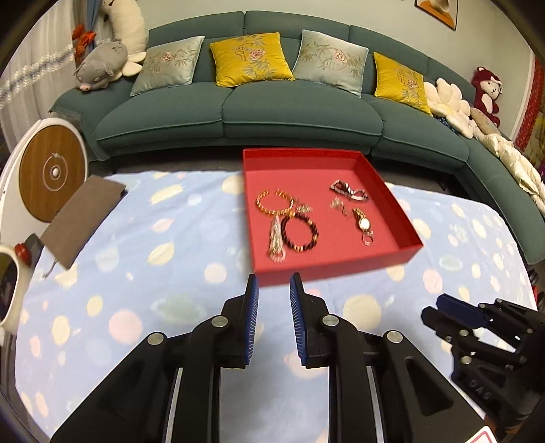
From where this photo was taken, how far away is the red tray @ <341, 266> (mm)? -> 239 mm.
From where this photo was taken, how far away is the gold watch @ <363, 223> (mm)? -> 318 mm.
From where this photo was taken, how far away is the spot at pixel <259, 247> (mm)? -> 288 mm.
